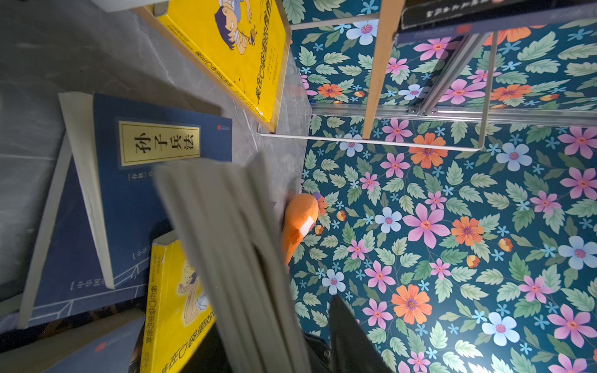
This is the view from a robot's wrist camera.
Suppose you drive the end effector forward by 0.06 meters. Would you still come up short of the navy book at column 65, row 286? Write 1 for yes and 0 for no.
0
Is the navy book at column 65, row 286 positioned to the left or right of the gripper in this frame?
Left, no doubt.
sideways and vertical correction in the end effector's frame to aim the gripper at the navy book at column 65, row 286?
You'd move 0.141 meters left and 0.025 meters down.
